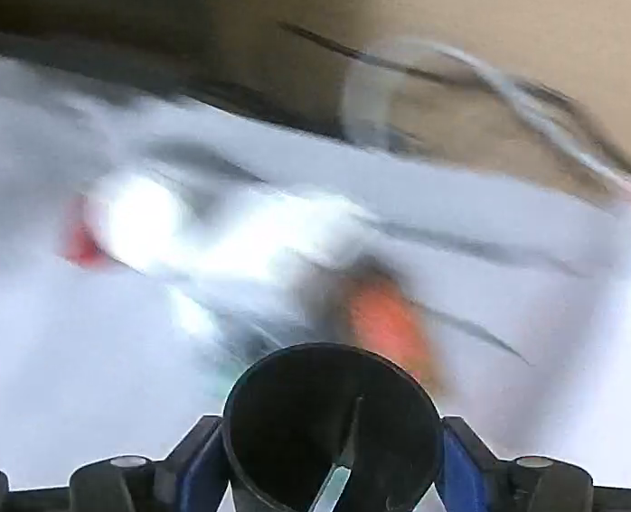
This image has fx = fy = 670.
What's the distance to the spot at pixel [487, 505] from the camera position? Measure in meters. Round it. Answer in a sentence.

From the viewpoint of this photo, the spot at pixel [487, 505] is 0.10 meters away.

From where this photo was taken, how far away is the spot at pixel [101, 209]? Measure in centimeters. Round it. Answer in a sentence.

Relative to the camera, the spot at pixel [101, 209] sits at a depth of 38 centimeters.

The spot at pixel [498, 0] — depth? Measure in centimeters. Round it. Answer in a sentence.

Relative to the camera, the spot at pixel [498, 0] sits at a depth of 41 centimeters.

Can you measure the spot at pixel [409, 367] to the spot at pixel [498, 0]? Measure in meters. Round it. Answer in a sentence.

The vector from the spot at pixel [409, 367] to the spot at pixel [498, 0] has a length of 0.25 meters.

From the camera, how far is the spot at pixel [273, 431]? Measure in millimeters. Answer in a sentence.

From the viewpoint of this photo, the spot at pixel [273, 431] is 143 millimeters away.

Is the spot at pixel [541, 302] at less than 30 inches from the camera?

Yes

